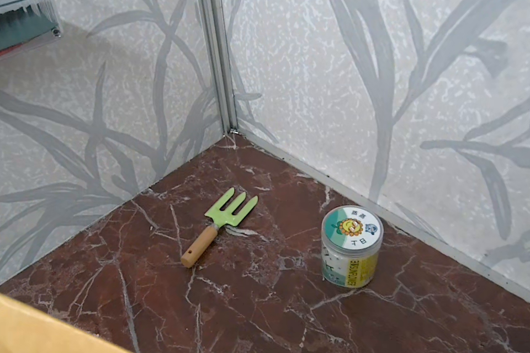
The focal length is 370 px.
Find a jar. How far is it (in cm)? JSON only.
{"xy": [352, 230], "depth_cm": 52.1}
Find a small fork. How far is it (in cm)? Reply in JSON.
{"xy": [223, 217], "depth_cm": 67.6}
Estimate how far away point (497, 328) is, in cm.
49.8
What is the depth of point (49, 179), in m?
0.693
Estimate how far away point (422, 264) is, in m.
0.574
